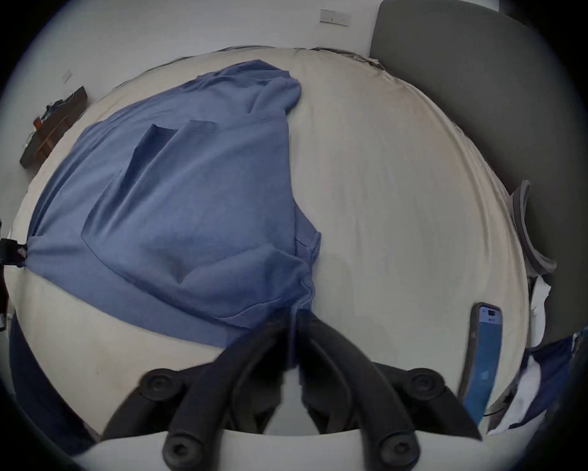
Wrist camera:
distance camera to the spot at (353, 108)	0.25 m
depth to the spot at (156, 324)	0.11 m
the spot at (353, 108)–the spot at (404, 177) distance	0.17 m
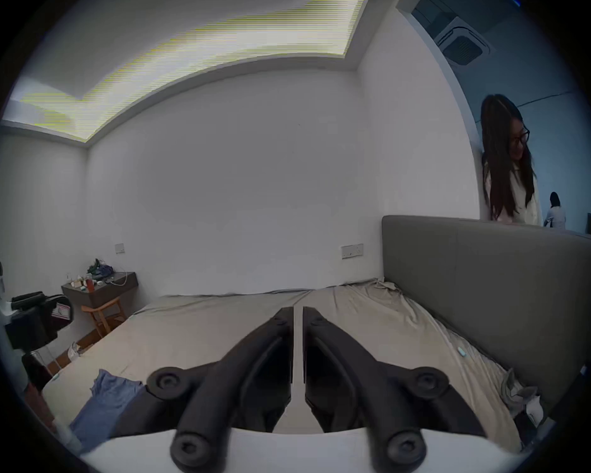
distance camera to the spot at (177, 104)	1.09 m
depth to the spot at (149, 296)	1.31 m
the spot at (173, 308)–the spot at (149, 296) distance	0.56 m
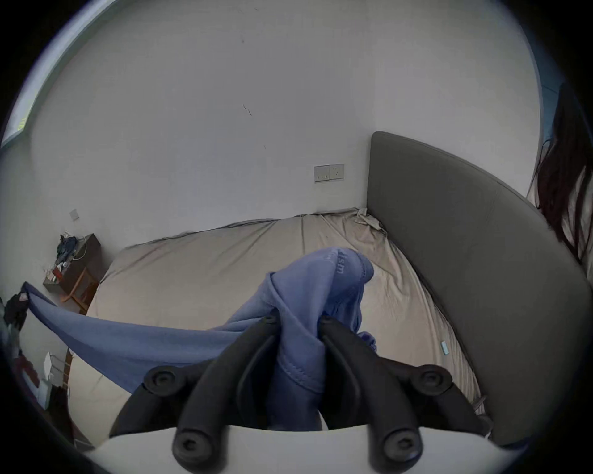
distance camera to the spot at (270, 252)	0.86 m
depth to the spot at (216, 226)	1.06 m
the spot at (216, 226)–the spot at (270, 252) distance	0.46 m
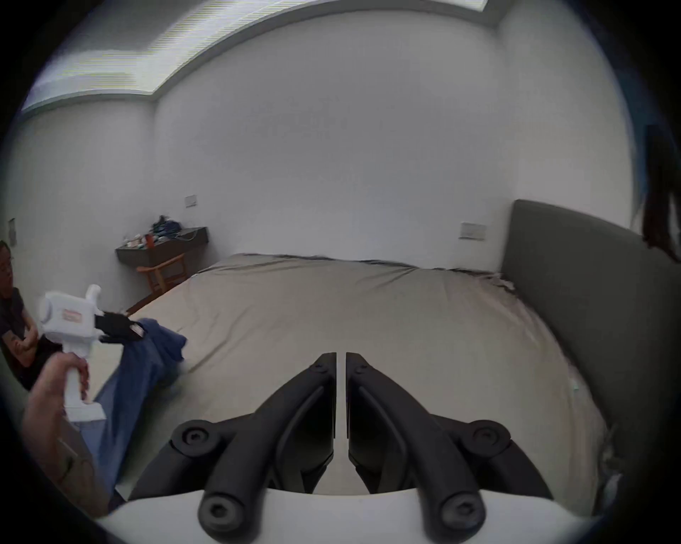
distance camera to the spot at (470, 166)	0.91 m
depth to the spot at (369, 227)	1.20 m
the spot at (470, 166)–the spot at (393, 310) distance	0.94 m
